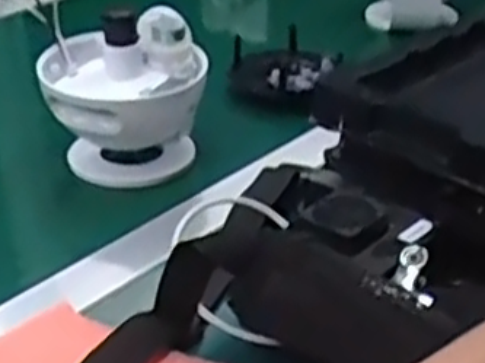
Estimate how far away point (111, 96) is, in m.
0.641
